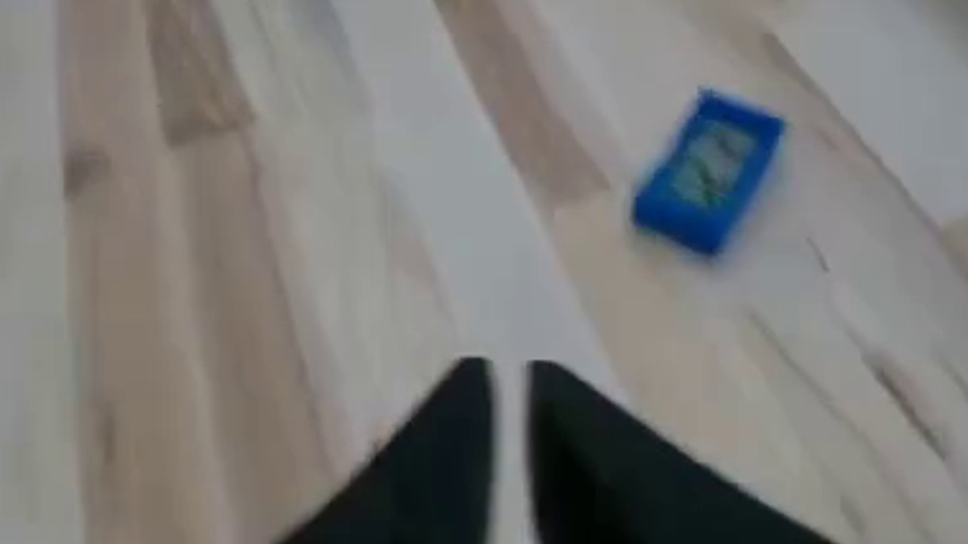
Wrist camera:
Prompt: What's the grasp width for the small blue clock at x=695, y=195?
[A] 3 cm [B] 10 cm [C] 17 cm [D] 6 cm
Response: [A]

